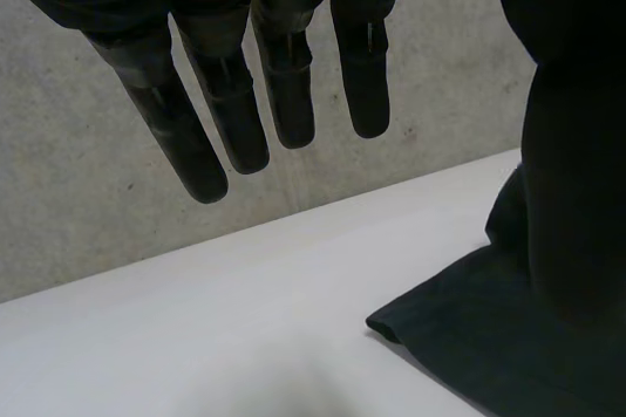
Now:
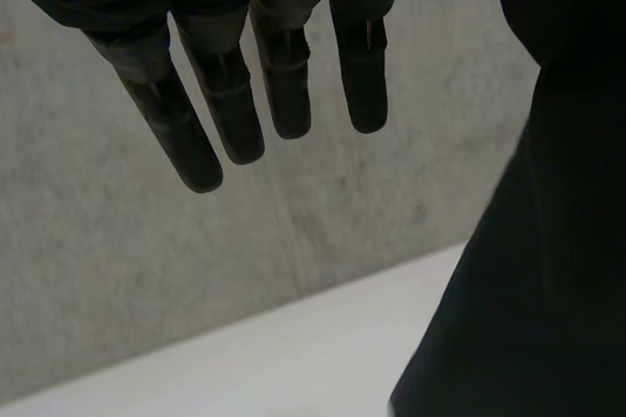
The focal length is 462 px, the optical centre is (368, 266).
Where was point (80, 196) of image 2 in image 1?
[70, 97]
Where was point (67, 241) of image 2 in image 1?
[59, 144]
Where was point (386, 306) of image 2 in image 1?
[373, 220]
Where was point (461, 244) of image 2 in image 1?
[451, 168]
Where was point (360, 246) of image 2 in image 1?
[350, 164]
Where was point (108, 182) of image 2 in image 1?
[98, 84]
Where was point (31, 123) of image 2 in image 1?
[13, 15]
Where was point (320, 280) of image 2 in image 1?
[310, 196]
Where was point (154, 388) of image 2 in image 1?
[149, 286]
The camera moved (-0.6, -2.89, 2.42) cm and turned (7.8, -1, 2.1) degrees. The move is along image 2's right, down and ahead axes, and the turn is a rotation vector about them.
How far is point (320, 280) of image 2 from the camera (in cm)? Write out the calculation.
Match in image 1: (310, 196)
Lens distortion: small
Without the rotation = (310, 196) rotated by (-7.8, 1, -2.1) degrees = (317, 261)
Parallax in y = 261 − 280 = -19 px
Pixels from centre = 261 − 266 = -5 px
Depth = (focal length × move down − pixels from centre × move ahead) ÷ parallax = (462 × (-2.89) − (-5) × 2.42) ÷ (-19) = (-1335.18 − (-12.1)) ÷ (-19) = -1323.08 ÷ (-19) = 69.6 cm
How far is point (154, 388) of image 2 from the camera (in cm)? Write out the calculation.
Match in image 1: (149, 286)
Lens distortion: small
Without the rotation = (149, 286) rotated by (-7.8, 1, -2.1) degrees = (157, 357)
Parallax in y = 357 − 388 = -31 px
Pixels from centre = 357 − 266 = 91 px
Depth = (focal length × move down − pixels from centre × move ahead) ÷ parallax = (462 × (-2.89) − 91 × 2.42) ÷ (-31) = (-1335.18 − 220.22) ÷ (-31) = -1555.4 ÷ (-31) = 50.2 cm
